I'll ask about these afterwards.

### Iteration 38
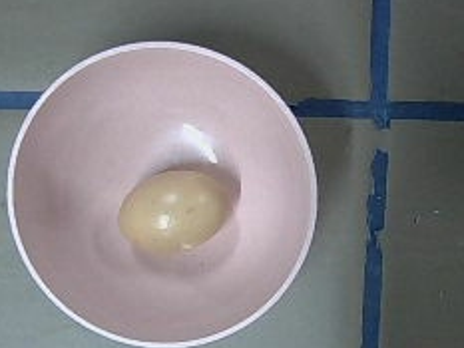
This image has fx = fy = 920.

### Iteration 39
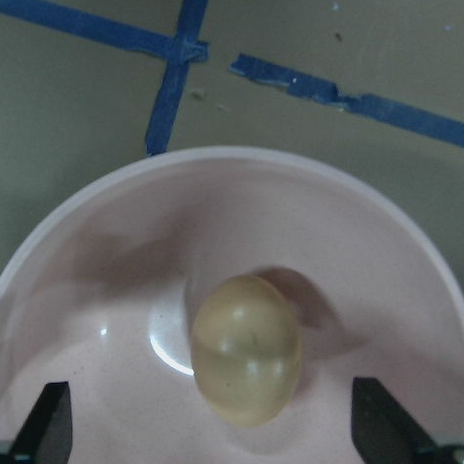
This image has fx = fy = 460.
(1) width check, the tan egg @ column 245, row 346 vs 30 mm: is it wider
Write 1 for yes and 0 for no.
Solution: 1
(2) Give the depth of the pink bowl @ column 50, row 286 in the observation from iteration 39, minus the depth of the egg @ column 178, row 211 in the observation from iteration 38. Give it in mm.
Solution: -309 mm
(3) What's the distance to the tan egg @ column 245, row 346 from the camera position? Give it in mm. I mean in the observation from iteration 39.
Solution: 163 mm
